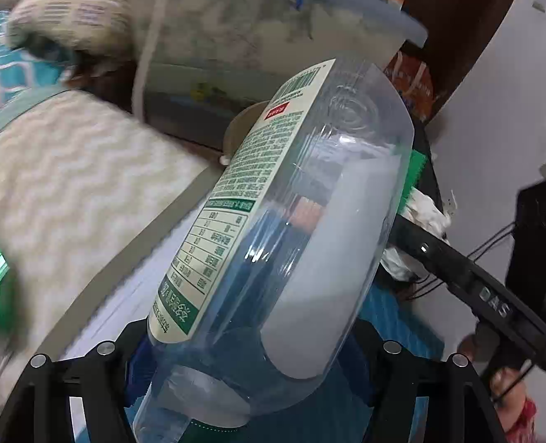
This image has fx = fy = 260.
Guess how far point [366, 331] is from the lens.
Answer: 8.3cm
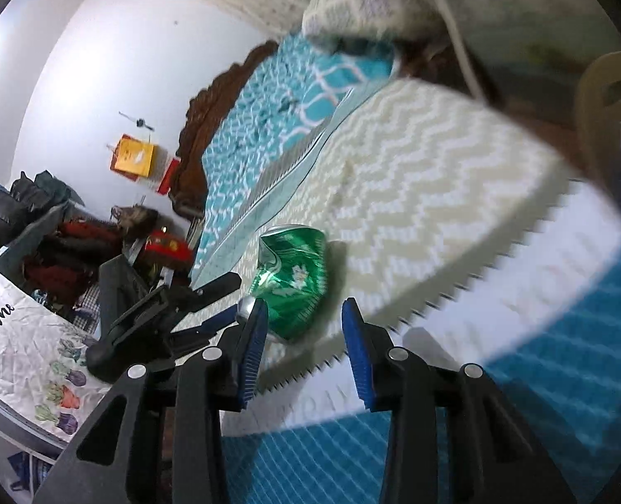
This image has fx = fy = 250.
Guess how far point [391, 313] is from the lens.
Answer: 15.4cm
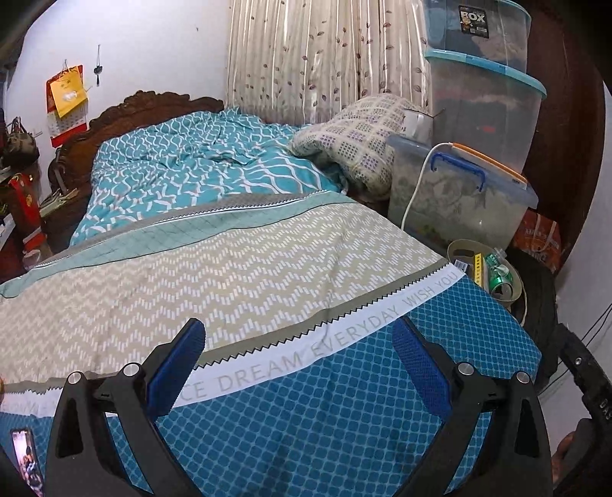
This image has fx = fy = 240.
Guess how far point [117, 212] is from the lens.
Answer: 57.5cm
